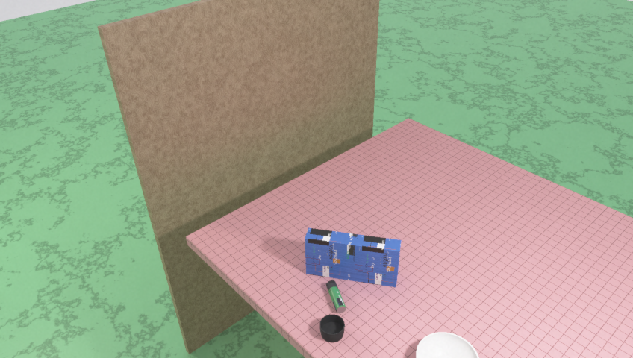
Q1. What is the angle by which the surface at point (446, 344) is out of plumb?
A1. 48°.

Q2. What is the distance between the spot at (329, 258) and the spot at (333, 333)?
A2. 15 centimeters.

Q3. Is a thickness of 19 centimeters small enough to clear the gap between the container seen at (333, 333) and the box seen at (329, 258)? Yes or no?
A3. No.

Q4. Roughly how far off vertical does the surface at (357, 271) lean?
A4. 0°.

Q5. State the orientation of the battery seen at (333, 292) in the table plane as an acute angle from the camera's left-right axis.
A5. 75°.

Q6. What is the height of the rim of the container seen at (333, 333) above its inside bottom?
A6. 2 centimeters.

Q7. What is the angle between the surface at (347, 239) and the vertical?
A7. 89°.

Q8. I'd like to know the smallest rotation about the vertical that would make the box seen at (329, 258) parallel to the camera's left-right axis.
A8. 13°.

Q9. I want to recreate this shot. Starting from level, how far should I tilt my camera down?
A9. 36°.

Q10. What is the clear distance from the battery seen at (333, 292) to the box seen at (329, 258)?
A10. 2 centimeters.

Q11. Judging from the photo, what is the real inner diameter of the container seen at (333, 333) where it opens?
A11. 4 centimeters.

